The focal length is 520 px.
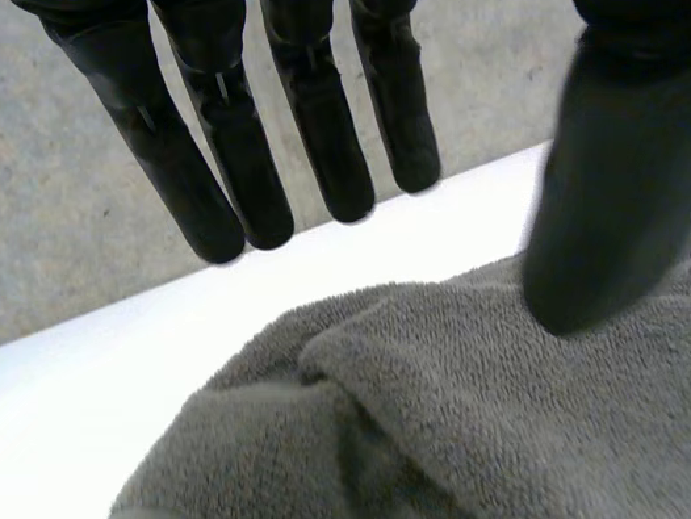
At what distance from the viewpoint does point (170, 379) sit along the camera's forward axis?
380mm

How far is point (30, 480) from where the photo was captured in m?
0.31

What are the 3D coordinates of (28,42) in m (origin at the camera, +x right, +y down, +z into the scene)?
(-0.314, -0.215, 0.535)

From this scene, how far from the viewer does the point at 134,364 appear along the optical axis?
1.393ft

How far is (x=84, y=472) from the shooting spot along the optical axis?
0.988ft

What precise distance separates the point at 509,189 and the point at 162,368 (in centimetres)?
42.1

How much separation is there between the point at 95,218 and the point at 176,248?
0.09 meters

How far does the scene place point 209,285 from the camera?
1.864ft

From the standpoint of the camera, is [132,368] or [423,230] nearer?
[132,368]

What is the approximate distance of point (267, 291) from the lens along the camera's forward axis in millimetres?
500

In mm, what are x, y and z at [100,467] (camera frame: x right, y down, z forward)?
(-141, 120, 300)

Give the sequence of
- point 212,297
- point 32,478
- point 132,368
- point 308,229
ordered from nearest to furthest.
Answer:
point 32,478, point 132,368, point 212,297, point 308,229

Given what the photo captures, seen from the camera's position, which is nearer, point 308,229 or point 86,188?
point 86,188

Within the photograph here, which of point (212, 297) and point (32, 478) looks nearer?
point (32, 478)

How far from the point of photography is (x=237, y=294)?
1.684ft

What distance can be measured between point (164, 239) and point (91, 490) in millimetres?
378

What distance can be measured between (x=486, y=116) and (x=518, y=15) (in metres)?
0.15

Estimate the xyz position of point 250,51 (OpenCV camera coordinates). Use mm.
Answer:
(-111, -243, 618)

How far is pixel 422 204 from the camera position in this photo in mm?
648

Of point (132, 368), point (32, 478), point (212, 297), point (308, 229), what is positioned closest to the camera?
point (32, 478)

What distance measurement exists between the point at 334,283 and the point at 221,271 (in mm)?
197

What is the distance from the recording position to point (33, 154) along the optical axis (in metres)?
0.56

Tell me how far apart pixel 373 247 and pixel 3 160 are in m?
0.39
